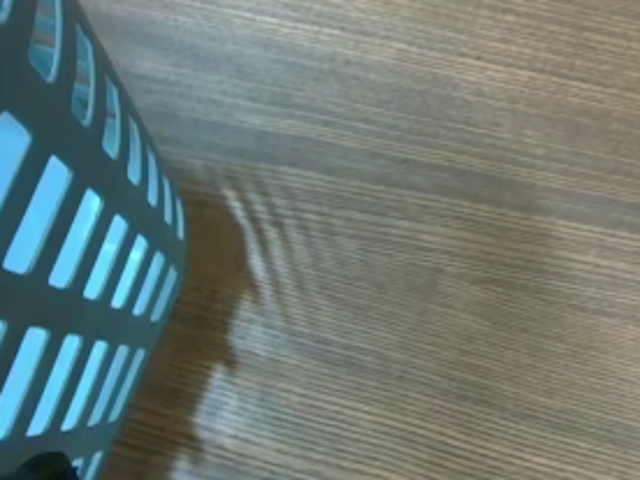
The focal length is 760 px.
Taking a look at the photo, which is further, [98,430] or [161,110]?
[161,110]

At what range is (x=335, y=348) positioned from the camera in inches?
12.78

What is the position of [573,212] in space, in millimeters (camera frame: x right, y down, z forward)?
(114, -12, 324)

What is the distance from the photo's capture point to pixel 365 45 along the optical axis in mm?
356

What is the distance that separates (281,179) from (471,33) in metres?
0.113

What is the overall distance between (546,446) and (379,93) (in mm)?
174

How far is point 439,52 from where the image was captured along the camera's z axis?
35.1cm

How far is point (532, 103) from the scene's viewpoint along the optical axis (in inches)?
13.35

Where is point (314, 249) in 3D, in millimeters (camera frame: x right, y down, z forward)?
(-1, 4, 336)

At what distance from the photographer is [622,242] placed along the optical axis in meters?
0.318

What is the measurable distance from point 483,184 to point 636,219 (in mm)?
71

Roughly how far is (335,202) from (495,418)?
117mm

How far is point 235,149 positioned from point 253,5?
7.3cm

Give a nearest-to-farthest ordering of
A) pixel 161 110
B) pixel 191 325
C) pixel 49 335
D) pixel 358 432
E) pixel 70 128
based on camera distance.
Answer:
pixel 70 128
pixel 49 335
pixel 358 432
pixel 191 325
pixel 161 110

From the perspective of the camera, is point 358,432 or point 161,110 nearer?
point 358,432

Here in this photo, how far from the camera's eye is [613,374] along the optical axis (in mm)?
306

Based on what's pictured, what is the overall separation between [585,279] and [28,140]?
23.3cm

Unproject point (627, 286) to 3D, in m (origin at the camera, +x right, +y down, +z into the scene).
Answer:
(0.135, 0.021, 0.314)

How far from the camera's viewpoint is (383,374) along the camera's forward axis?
0.319m

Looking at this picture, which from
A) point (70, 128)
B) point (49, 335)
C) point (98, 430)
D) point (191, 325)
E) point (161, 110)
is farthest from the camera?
point (161, 110)

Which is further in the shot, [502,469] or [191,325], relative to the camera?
[191,325]

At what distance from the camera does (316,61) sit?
0.357 m

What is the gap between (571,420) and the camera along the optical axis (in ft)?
0.997
